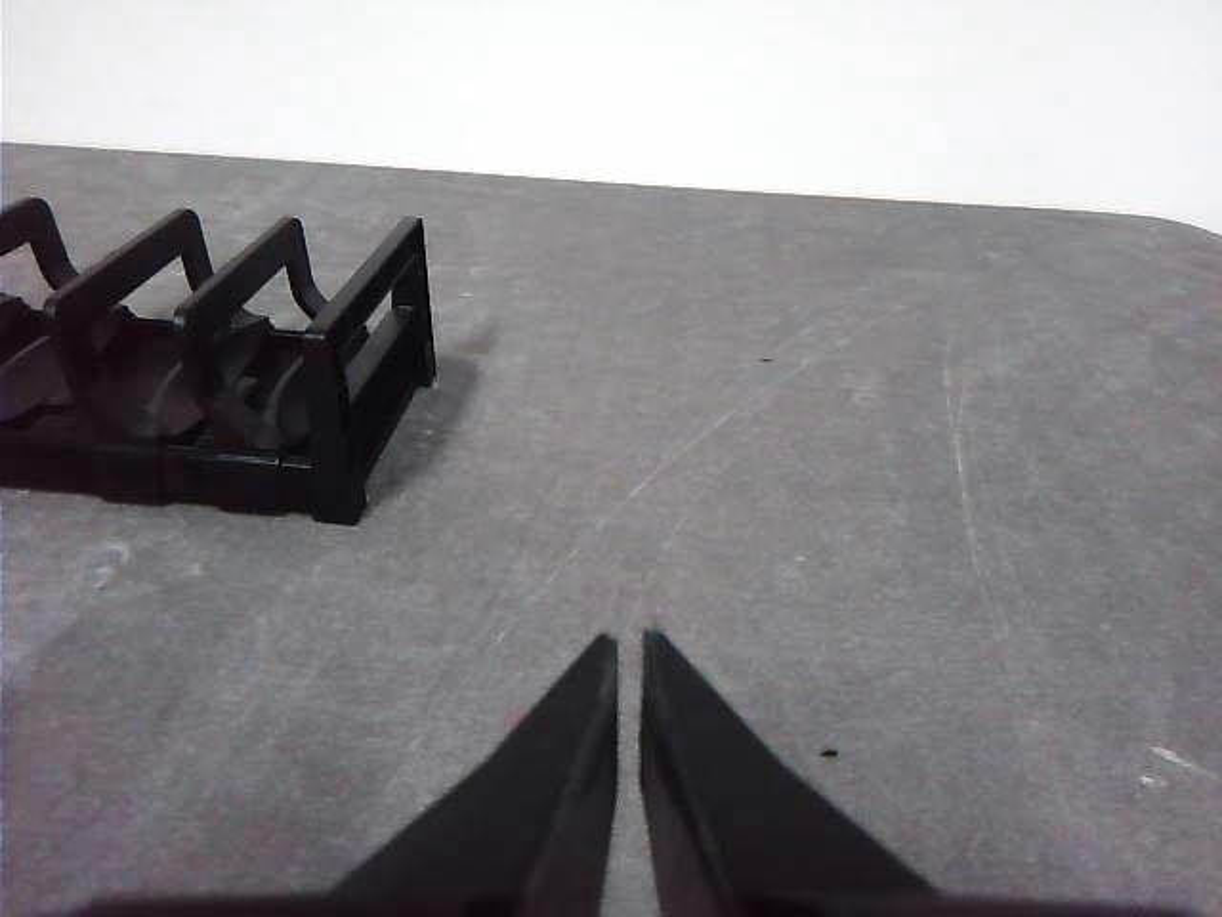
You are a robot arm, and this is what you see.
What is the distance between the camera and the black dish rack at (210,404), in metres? 0.307
